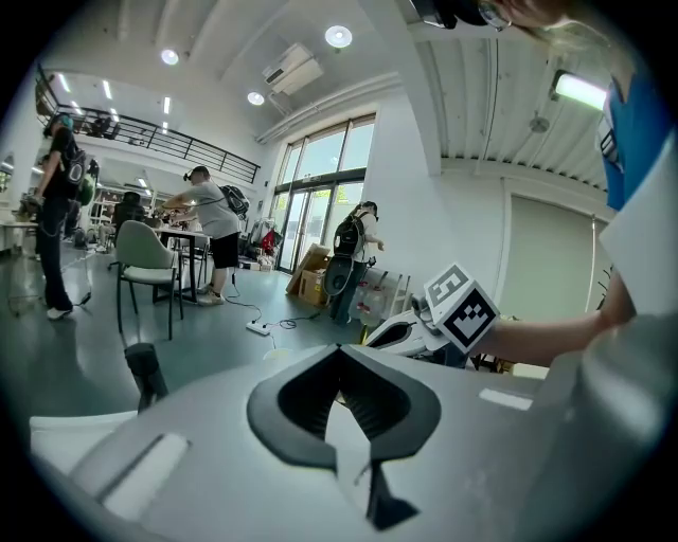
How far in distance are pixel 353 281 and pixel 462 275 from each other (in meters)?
1.633

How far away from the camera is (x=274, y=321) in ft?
5.253

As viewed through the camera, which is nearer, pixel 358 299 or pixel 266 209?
pixel 358 299

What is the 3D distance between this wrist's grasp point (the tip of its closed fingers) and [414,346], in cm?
11.7

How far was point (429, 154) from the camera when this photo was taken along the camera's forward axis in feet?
5.562

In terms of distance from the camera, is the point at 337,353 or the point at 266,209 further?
the point at 266,209

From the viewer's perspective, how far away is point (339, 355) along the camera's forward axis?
0.098m

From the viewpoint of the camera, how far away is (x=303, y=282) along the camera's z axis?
8.377ft

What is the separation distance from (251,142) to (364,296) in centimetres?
643.2

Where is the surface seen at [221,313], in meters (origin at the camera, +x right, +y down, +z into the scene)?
(-1.196, 0.497, 1.414)

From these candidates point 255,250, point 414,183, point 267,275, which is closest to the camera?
point 414,183

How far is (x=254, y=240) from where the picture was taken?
4377mm

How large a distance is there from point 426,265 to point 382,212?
113.1 centimetres

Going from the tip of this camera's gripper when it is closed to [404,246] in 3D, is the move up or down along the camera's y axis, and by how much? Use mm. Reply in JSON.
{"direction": "up", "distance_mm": 368}

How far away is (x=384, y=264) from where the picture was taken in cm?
255.7

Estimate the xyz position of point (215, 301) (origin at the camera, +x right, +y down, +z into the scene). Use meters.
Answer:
(-1.395, 0.403, 1.555)

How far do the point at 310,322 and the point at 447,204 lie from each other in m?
2.491

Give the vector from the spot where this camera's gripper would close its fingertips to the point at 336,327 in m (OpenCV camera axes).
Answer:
(-0.020, 0.658, 1.665)

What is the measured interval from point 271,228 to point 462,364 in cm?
467.6

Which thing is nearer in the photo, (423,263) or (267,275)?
(423,263)

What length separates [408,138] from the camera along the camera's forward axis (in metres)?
2.304

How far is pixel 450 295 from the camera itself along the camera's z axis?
0.498 ft

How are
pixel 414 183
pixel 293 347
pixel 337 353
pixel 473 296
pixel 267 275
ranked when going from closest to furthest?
pixel 337 353, pixel 473 296, pixel 293 347, pixel 414 183, pixel 267 275

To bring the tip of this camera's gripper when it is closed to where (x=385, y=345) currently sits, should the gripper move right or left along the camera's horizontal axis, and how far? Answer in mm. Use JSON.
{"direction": "right", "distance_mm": 59}

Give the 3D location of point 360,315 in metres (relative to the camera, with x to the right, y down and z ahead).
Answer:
(0.318, 0.681, 2.110)

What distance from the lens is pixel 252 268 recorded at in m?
3.944

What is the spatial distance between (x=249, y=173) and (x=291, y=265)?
153.62 inches
